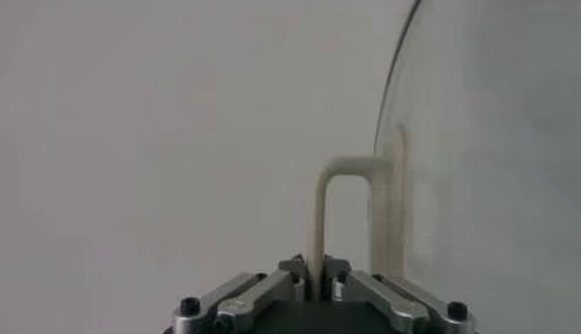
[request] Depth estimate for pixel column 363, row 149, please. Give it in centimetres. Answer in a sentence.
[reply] The z-distance from the camera to pixel column 363, row 149 is 54.7 centimetres.
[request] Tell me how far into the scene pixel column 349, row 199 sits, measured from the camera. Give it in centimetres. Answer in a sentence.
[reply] The depth of pixel column 349, row 199 is 55.4 centimetres.
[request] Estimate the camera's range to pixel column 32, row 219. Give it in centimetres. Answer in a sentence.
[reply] Seen from the camera, pixel column 32, row 219 lies at a depth of 55.3 centimetres.
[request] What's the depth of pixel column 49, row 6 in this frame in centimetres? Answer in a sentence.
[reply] The picture puts pixel column 49, row 6 at a depth of 52.1 centimetres.
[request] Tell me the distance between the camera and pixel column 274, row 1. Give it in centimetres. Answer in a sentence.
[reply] The picture puts pixel column 274, row 1 at a depth of 52.4 centimetres.
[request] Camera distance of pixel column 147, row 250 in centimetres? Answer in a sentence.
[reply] The camera is separated from pixel column 147, row 250 by 55.9 centimetres.
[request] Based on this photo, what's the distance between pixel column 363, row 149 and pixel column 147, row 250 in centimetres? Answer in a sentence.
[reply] In the real scene, pixel column 363, row 149 and pixel column 147, row 250 are separated by 32.5 centimetres, point to point.
